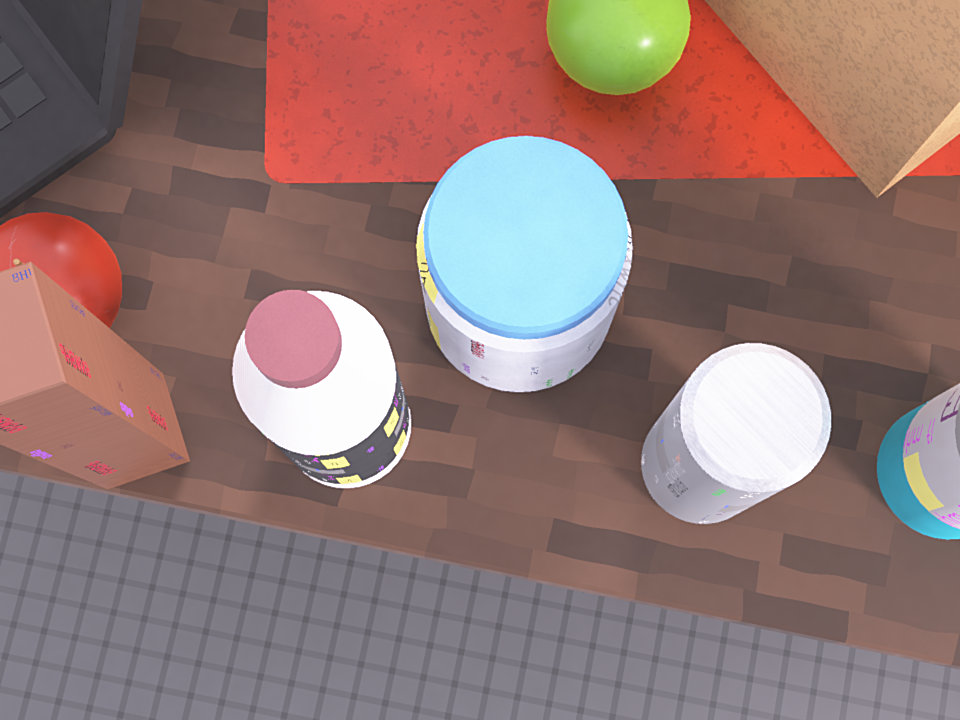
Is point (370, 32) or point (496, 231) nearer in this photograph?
point (496, 231)

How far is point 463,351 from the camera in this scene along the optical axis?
1.872ft

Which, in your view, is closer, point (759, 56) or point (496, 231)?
point (496, 231)

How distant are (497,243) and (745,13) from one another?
19.6 centimetres

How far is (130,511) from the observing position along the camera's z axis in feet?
4.019

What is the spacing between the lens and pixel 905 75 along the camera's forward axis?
55.0 cm

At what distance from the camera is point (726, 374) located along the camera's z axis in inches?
19.22

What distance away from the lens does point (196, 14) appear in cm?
66.1

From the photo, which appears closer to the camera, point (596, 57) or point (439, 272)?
point (439, 272)

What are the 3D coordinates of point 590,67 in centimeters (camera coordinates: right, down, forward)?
(4.8, -12.8, 61.1)

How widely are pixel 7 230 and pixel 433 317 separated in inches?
7.23

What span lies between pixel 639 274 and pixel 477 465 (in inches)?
4.50

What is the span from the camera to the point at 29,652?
1.201m

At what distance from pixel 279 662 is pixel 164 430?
66.2cm

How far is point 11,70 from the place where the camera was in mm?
642

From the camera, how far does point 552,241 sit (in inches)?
20.57

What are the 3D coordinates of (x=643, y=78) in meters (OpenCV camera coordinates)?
(0.072, -0.124, 0.615)
